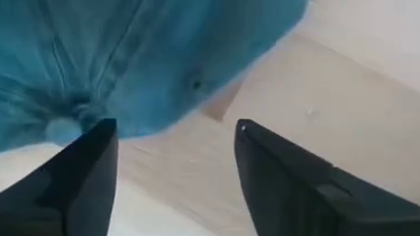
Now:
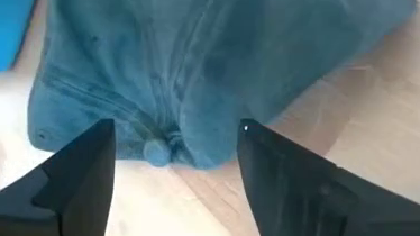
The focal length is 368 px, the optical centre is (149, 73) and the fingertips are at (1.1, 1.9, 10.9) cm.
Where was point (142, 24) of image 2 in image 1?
out of view
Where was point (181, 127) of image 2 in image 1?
[106, 101]
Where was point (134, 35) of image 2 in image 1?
out of view
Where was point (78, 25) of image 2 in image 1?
out of view
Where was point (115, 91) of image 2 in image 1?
out of view
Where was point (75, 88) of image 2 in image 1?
out of view
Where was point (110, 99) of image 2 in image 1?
out of view
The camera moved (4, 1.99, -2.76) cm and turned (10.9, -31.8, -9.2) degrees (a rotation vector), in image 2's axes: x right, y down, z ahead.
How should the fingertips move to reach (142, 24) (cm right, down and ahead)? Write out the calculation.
In image 1: out of view, so can't triangulate
Estimated depth: about 17.1 cm
Right of the camera = (x - centre x) * depth / focal length = (142 - 149) * 17.1 / 368 = -0.3 cm
Down from the camera = (y - centre y) * depth / focal length = (24 - 73) * 17.1 / 368 = -2.3 cm
Offset = (right, down, depth) - fingertips = (-0.3, -2.3, 17.1) - (1.1, 1.9, 10.9) = (-1.4, -4.2, 6.2) cm
Between the fingers? no
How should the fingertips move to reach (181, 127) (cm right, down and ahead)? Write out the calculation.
In image 1: (106, 101)
Lens distortion: small
Corrected for the turn = (106, 101) rotated by (-10.9, 31.8, 9.2) degrees = (312, 191)
Shift in x = 312 - 181 = 131 px
Pixels from centre = 312 - 149 = 163 px
Depth = (focal length * move right - pixels from centre * move ahead) / shift = (368 * 4 - 163 * (-2.76)) / 131 = (1472 - (-449.88)) / 131 = 1921.88 / 131 = 14.7 cm
Right of the camera = (x - centre x) * depth / focal length = (181 - 149) * 14.7 / 368 = 1.3 cm
Down from the camera = (y - centre y) * depth / focal length = (127 - 73) * 14.7 / 368 = 2.2 cm
Offset = (right, down, depth) - fingertips = (1.3, 2.2, 14.7) - (1.1, 1.9, 10.9) = (0.2, 0.3, 3.8) cm
Between the fingers? no
